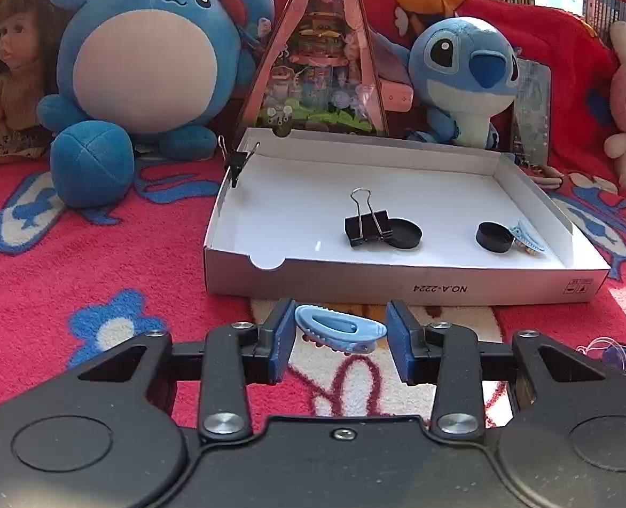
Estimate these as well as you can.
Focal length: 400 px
The black paper clip at (367, 225) is how far from the camera? Report lengths in cm. -> About 30.5 cm.
Tell me the distance from the viewpoint to the black round lid at (404, 233). Report lengths in cm. -> About 31.5 cm.
Could you estimate how far the spot at pixel (470, 153) is from the camera? Report lengths in cm. -> About 43.0 cm.
Report the depth value at the spot at pixel (280, 110). Report lengths in cm. -> About 42.0 cm.
Depth estimate for the white box at (399, 283), please. Report lengths in cm. -> About 24.4 cm.
Compute the depth of the blue hair clip at (338, 332) in camera coordinates. Report lengths in cm. -> About 14.9 cm.
Please report the distance between the lens and the red blanket at (79, 260). Report lengths in cm. -> About 25.6 cm.
